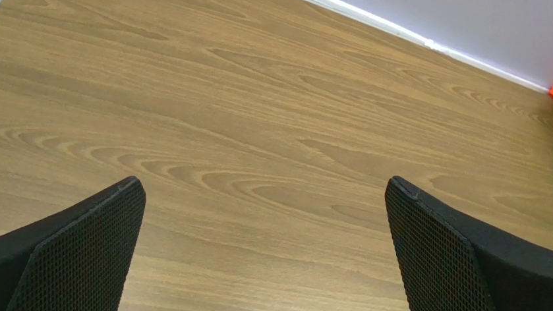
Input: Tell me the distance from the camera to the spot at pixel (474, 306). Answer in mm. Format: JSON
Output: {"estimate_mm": 84}
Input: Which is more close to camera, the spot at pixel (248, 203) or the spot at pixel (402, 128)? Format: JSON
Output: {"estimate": "spot at pixel (248, 203)"}
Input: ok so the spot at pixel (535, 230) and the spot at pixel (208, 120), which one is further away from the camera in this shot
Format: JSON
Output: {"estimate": "spot at pixel (535, 230)"}
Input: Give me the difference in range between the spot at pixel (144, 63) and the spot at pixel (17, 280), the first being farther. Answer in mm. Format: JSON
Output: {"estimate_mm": 406}
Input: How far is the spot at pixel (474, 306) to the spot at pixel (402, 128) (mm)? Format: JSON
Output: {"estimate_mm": 526}
